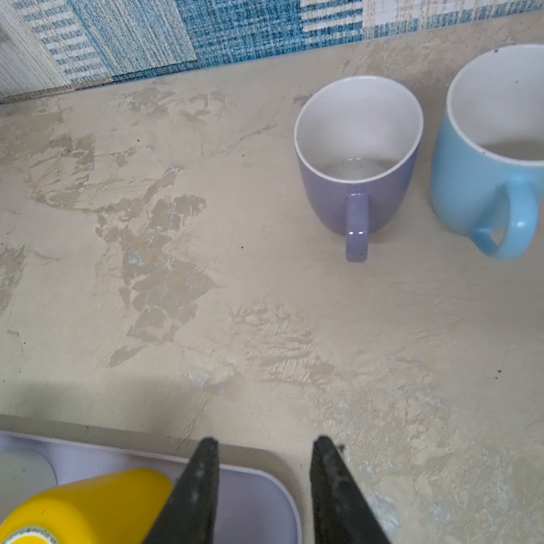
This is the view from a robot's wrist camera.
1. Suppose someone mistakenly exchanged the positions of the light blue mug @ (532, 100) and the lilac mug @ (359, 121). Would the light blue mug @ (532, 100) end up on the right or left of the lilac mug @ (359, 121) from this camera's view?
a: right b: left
b
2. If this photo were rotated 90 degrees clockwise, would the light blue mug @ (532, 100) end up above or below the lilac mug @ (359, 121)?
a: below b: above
a
